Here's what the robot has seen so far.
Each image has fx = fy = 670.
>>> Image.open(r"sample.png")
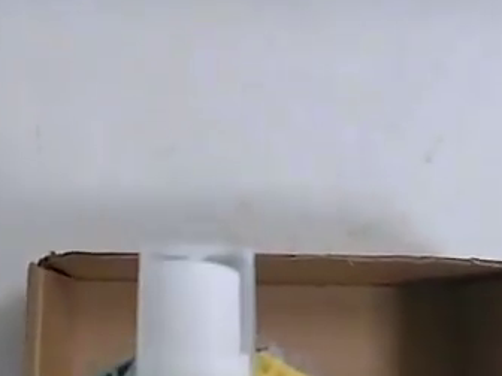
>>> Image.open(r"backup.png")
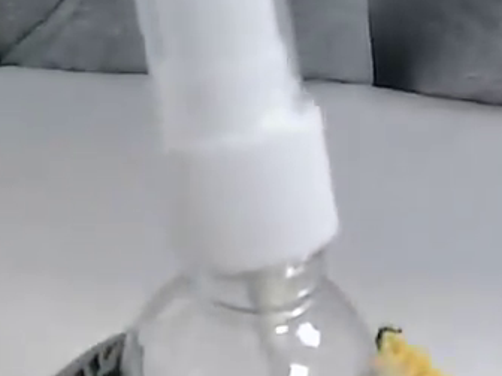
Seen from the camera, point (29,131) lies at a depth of 317mm.
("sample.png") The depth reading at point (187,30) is 256mm.
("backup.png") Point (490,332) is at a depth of 247mm.
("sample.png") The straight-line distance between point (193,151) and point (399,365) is 110mm.
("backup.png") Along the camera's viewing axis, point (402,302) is 254mm out.
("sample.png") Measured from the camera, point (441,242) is 257mm away.
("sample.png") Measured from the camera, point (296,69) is 261mm away.
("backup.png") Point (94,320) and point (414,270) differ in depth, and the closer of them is point (94,320).
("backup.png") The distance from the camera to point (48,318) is 226mm.
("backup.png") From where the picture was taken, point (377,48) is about 341mm away.
